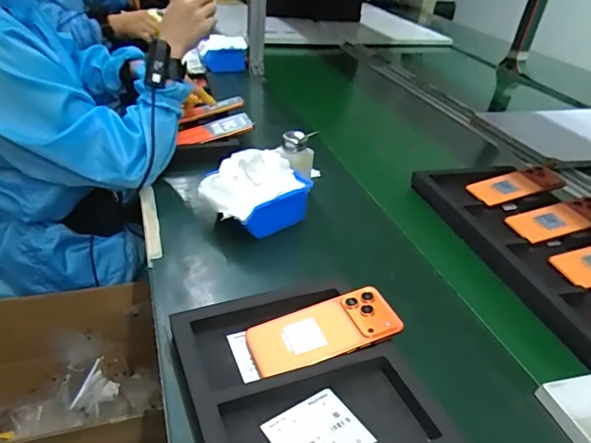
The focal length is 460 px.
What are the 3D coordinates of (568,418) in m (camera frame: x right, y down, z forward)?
(0.265, 0.192, 0.432)

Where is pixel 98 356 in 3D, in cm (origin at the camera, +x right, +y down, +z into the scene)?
(-45.3, 31.2, 101.8)

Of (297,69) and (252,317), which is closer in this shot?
(252,317)

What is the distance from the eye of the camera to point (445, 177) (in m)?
0.890

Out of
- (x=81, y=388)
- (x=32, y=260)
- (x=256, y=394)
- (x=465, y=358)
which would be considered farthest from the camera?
(x=81, y=388)

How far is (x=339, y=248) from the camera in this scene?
0.699 m

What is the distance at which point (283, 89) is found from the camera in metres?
1.768

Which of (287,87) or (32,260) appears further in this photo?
(287,87)

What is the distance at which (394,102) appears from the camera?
173.4cm

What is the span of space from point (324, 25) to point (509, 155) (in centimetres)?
140.8

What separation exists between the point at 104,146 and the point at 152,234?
166 millimetres

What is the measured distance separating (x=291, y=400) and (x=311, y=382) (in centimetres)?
2.7

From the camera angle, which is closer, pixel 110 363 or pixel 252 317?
pixel 252 317

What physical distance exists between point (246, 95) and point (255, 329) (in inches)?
38.72

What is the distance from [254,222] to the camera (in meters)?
0.664

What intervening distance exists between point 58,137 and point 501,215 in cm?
72.8

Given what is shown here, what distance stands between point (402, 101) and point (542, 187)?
958 mm

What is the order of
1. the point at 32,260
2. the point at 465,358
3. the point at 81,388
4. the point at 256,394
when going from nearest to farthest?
the point at 256,394
the point at 465,358
the point at 32,260
the point at 81,388

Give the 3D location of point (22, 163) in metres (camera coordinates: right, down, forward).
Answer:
(-0.439, -0.090, 0.748)

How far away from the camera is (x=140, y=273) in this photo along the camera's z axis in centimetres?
98.7

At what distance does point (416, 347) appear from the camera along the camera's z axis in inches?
20.52

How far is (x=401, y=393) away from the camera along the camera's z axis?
44.3 cm

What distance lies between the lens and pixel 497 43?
6.276ft
